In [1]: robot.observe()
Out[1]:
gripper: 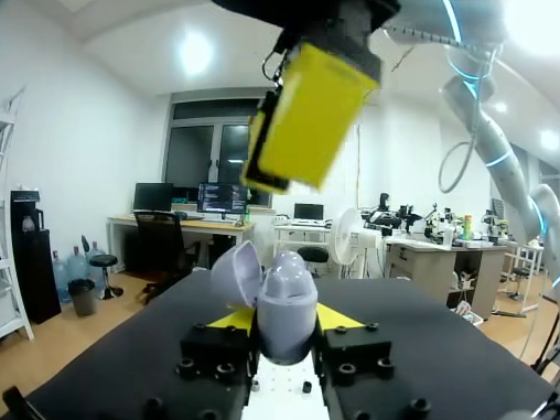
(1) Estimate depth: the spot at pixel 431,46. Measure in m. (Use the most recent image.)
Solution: About 1.38 m
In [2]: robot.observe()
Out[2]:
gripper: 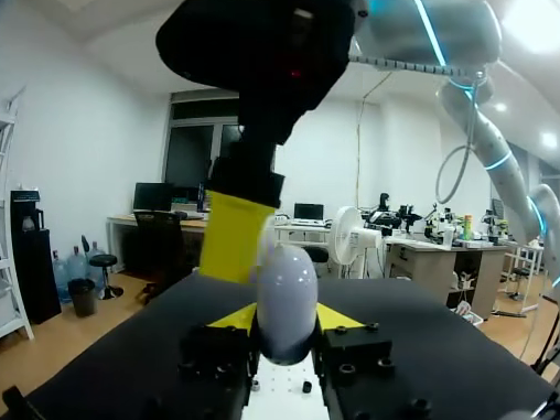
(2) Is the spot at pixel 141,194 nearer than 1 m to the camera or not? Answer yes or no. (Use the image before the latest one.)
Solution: No
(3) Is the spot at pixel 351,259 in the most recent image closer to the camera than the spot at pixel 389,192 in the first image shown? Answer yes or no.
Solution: Yes
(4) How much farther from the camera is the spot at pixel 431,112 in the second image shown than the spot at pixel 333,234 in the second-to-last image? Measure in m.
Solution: 1.22 m
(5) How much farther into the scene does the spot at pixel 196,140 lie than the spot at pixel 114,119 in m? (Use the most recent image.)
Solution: About 0.98 m
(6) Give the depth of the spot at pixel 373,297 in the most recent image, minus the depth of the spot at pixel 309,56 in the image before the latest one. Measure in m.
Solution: 0.46 m
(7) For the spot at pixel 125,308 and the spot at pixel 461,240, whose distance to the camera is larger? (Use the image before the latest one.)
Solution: The spot at pixel 125,308
